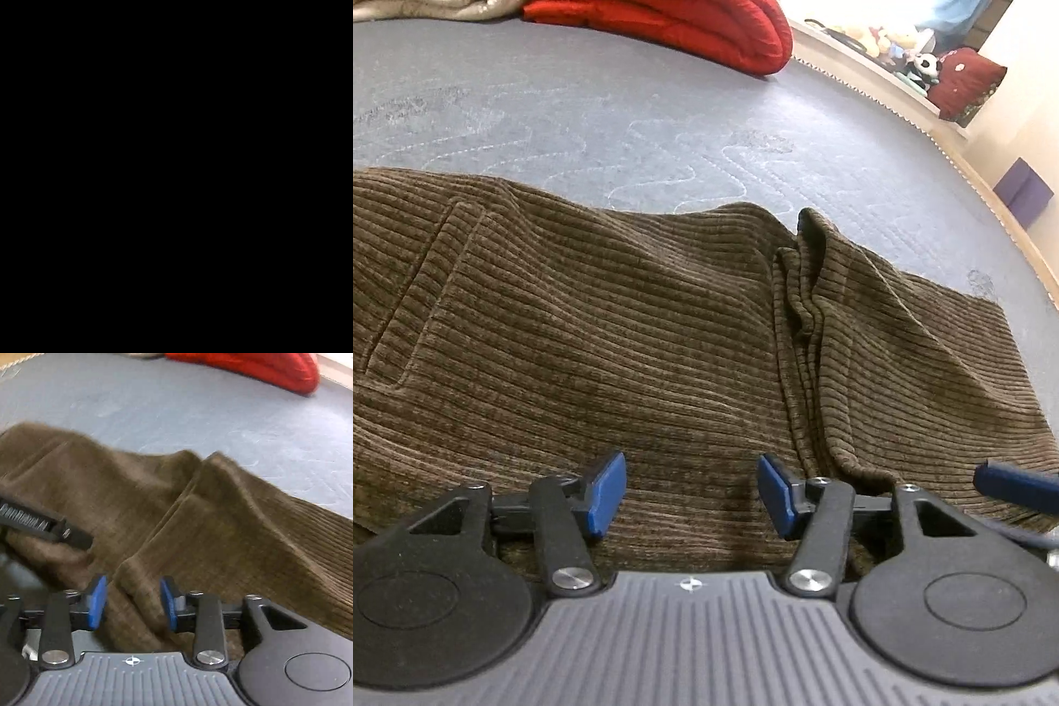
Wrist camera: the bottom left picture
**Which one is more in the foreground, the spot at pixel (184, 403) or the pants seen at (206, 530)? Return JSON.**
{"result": "pants seen at (206, 530)"}

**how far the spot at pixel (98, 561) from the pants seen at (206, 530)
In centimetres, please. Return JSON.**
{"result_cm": 11.4}

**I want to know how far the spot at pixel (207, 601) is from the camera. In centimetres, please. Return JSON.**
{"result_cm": 9.5}

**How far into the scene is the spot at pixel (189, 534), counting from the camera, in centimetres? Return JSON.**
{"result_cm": 27.5}

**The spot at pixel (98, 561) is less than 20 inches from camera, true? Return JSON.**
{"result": true}

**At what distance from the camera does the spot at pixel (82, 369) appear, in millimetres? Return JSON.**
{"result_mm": 758}

